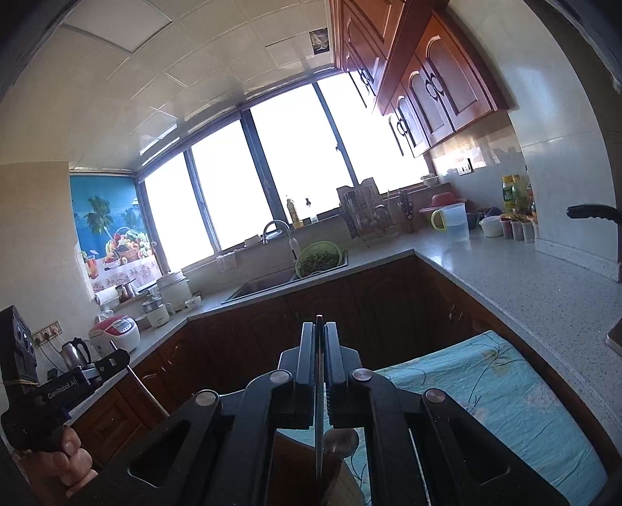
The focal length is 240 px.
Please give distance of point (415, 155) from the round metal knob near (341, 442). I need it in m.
Around 1.60m.
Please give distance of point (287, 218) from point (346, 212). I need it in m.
Around 0.55m.
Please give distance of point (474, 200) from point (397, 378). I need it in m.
Around 1.39m.
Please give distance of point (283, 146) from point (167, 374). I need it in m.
Around 1.84m.
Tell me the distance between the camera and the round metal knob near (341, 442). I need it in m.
Around 0.18m.
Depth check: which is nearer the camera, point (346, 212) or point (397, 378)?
Point (397, 378).
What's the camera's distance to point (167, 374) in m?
Around 1.06m.
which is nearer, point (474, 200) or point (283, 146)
Point (474, 200).
